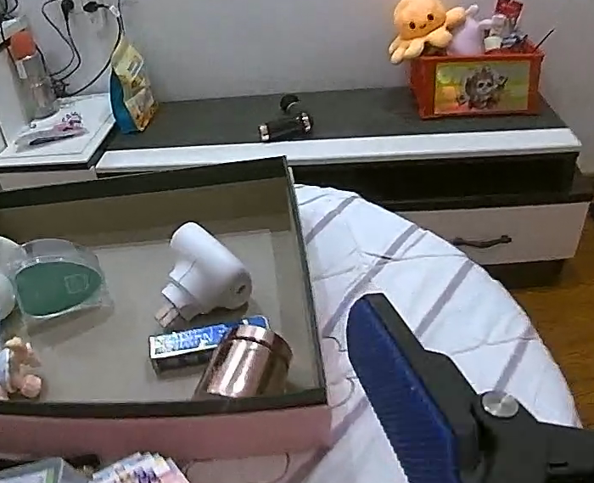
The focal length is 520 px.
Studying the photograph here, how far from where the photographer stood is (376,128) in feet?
3.95

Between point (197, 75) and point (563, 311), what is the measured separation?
1.19 metres

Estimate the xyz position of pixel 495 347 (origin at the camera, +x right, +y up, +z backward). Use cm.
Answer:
(13.4, -7.2, -32.5)

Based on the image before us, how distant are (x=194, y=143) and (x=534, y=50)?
87.0cm

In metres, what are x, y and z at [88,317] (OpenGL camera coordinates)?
(-0.152, -0.060, -0.367)

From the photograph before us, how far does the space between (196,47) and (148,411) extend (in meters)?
1.27

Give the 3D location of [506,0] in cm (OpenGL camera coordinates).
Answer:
(59.1, 59.7, -121.2)

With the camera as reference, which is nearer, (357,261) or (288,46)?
(357,261)

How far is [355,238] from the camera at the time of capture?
42.2cm

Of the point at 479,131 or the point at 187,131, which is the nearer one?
the point at 479,131

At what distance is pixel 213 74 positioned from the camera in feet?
4.55

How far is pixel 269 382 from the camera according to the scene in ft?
0.92

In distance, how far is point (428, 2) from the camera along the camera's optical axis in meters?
1.12

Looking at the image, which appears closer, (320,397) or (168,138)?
(320,397)

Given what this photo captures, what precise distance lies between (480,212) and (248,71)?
0.72 meters

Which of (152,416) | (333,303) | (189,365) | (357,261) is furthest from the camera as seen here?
(357,261)

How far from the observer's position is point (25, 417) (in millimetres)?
248

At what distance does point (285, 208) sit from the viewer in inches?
17.69

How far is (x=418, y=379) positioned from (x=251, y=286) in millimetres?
279

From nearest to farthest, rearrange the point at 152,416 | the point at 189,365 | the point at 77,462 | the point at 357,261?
the point at 152,416 < the point at 77,462 < the point at 189,365 < the point at 357,261

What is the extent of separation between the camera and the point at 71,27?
1.29 metres

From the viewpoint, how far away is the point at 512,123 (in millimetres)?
1179

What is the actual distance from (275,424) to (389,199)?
956mm
